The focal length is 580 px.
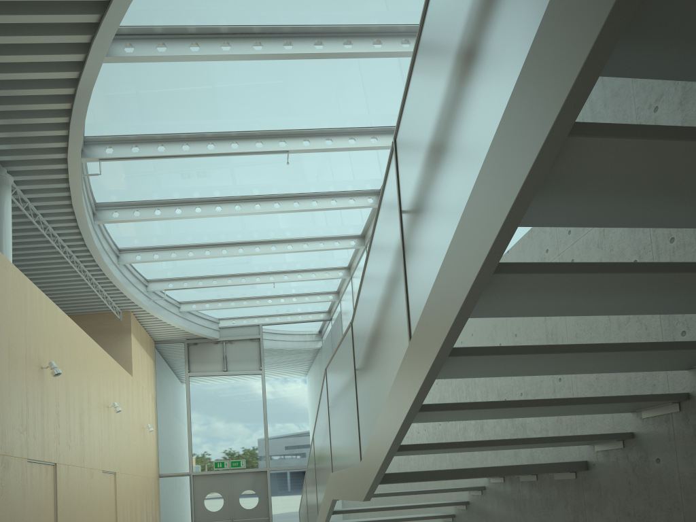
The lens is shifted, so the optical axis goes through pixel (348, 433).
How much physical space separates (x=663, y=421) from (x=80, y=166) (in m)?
6.52

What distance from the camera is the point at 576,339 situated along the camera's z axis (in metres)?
4.04

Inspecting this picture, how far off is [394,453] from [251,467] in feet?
41.1

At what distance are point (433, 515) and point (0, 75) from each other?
19.6 feet

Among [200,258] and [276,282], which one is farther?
[276,282]

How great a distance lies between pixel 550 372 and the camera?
284 centimetres

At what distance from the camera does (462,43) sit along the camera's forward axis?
183 cm

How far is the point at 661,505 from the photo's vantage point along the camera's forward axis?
129 inches

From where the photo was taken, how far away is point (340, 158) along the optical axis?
8.12m

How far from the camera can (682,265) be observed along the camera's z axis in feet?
6.47

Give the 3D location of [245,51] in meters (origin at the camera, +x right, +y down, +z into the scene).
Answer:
(-1.00, -3.70, 5.58)

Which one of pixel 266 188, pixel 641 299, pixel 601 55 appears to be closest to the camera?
pixel 601 55

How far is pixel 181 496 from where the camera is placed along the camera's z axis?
1491 cm

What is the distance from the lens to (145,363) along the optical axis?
13.6m

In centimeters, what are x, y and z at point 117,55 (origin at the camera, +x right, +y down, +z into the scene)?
(-214, -351, 536)

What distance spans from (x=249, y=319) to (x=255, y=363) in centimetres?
122

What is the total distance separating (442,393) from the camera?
272 inches

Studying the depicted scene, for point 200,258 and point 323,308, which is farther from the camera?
point 323,308

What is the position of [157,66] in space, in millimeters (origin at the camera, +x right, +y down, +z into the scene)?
(-1938, -3729, 5869)

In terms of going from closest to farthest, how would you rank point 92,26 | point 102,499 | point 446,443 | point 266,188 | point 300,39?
point 446,443 < point 92,26 < point 300,39 < point 266,188 < point 102,499

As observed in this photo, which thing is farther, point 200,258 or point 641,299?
point 200,258

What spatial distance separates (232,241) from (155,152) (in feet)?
11.2

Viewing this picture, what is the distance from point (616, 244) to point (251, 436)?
41.3ft
